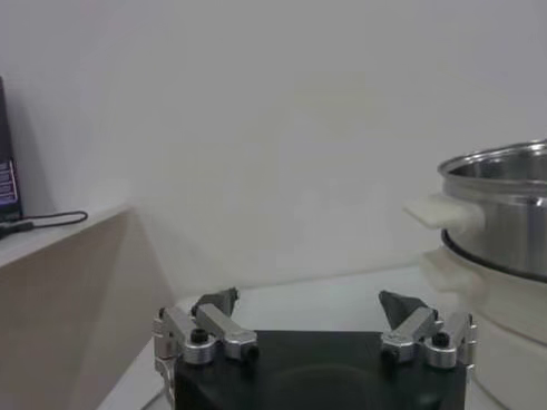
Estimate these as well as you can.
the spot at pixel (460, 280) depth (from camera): 30 centimeters
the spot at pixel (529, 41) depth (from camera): 58 centimeters
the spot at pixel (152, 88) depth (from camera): 68 centimeters
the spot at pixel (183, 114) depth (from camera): 68 centimeters
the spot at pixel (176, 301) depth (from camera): 74 centimeters
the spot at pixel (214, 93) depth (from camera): 66 centimeters
